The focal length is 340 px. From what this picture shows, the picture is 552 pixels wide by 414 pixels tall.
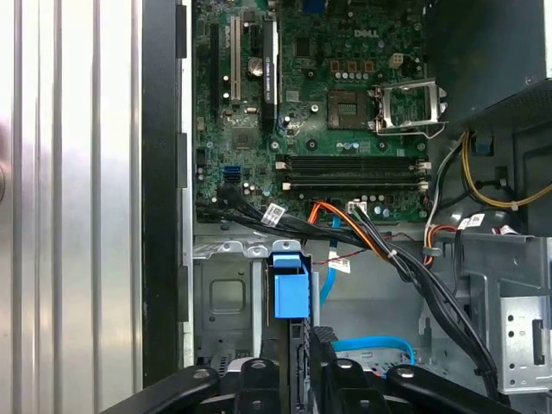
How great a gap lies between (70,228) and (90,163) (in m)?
0.07

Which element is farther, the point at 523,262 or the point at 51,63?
the point at 51,63

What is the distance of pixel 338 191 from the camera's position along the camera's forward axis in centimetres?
34.7

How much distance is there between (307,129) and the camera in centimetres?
35.6

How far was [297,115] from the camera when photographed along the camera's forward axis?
355mm

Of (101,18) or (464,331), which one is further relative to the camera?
(101,18)

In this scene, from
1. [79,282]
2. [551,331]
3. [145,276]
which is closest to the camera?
[145,276]

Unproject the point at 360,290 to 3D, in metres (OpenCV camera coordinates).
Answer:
(0.094, 0.086, 0.373)

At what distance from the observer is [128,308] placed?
1.170 feet

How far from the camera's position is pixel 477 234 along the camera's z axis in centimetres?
27.7

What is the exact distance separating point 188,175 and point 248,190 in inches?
5.98

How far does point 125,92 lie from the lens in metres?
0.36

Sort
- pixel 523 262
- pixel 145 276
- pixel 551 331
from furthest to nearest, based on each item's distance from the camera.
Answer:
1. pixel 523 262
2. pixel 551 331
3. pixel 145 276

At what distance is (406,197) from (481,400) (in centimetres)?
28.6

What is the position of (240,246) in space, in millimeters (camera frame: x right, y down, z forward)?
(-20, 21, 206)

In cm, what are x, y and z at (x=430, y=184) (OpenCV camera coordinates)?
(16.9, -2.9, 36.8)

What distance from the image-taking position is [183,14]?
19.7 cm

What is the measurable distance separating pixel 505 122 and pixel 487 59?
7.4 centimetres

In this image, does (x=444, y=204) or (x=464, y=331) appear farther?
(x=444, y=204)

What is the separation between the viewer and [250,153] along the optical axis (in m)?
0.35

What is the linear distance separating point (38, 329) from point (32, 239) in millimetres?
93

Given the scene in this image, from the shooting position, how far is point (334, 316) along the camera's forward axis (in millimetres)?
370

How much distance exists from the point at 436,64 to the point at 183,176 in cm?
30.5
